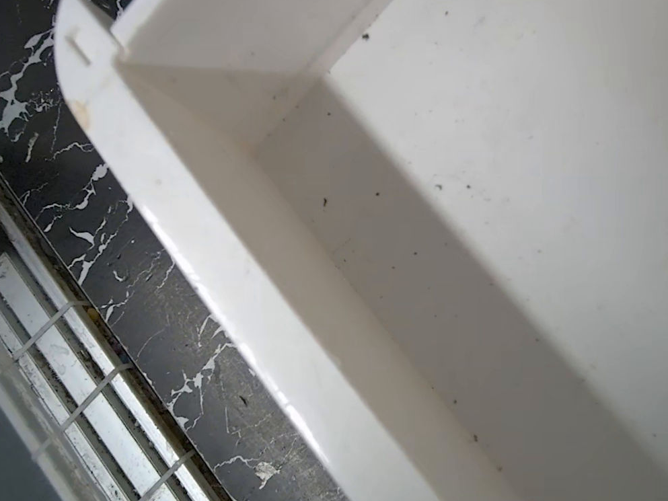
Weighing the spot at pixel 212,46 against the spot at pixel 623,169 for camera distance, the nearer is the spot at pixel 212,46.
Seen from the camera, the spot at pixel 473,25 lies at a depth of 0.149 m.
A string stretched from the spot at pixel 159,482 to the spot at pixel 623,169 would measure 0.328 m.
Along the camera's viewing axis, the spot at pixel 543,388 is 0.131 m out.
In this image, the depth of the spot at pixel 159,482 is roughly 0.315 m.
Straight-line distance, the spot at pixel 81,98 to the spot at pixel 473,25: 0.116 m.
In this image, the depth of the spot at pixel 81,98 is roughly 0.109 m.
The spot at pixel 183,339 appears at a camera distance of 0.323 m.
